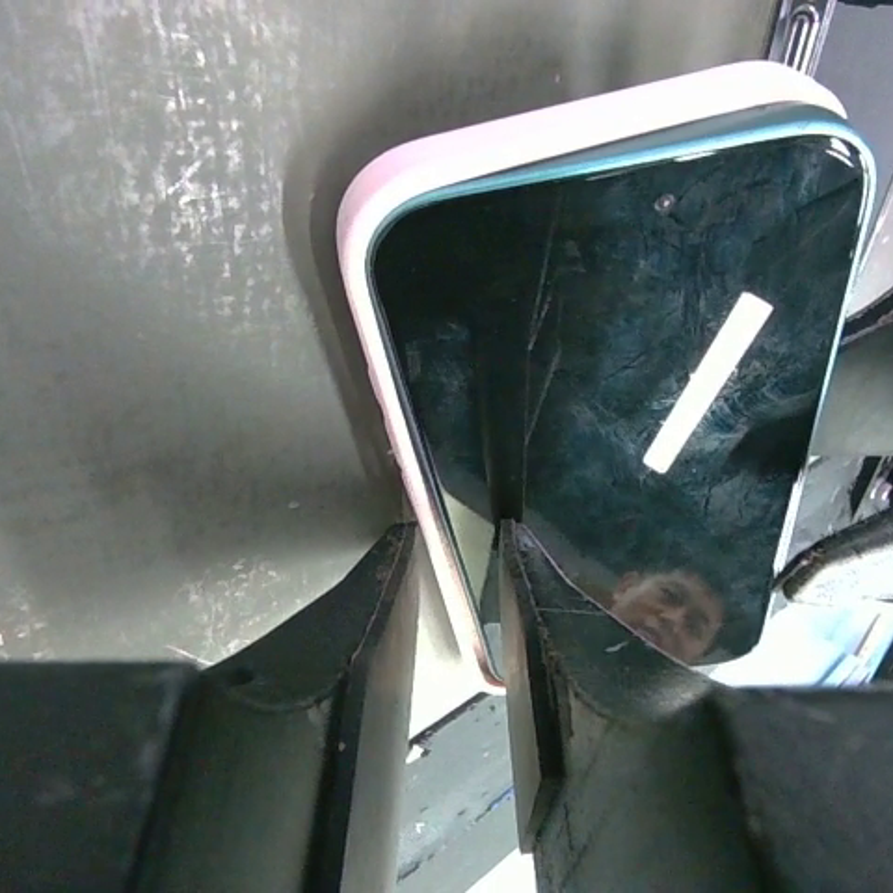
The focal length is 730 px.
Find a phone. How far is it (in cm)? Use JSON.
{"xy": [598, 287], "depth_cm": 11.3}
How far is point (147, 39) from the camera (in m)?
0.08
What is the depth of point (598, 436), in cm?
13.4
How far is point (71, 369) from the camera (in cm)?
9.0
